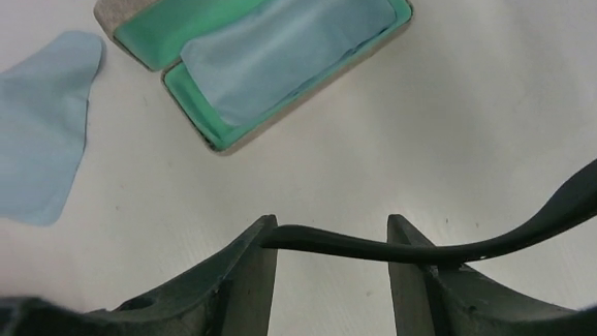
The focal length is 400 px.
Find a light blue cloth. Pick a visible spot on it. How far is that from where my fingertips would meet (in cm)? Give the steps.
Where the fingertips would meet: at (330, 224), depth ≈ 14.9 cm
Light blue cloth: at (44, 90), depth ≈ 24.6 cm
Forward = object depth - fingertip depth = 24.6 - 14.9 = 9.7 cm
Right of the fingertips ≈ -17.8 cm
Down from the fingertips ≈ -6.9 cm
Total distance = √(forward² + right² + down²) = √(9.7² + (-17.8)² + (-6.9)²) = 21.4 cm
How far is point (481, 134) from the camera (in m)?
0.27
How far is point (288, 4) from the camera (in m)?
0.26
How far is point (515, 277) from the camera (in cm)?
26.6
